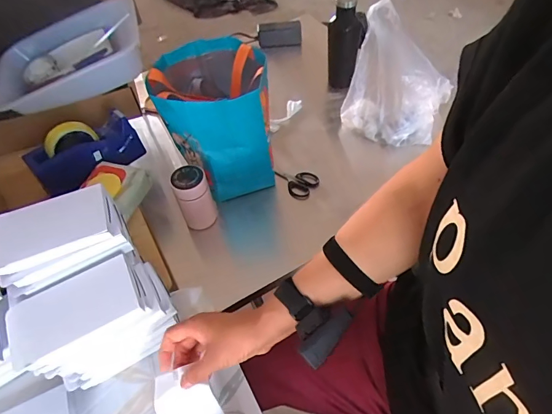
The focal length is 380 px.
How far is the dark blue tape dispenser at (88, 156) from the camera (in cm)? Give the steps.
Edge pixels: (37, 178), (135, 130)
Physical size ~ 21.3 cm
Apparent size = sqrt((135 - 37)**2 + (178 - 130)**2) = 109 px
Distance = focal length * physical size / apparent size = 380 * 21.3 / 109 = 74.3 cm
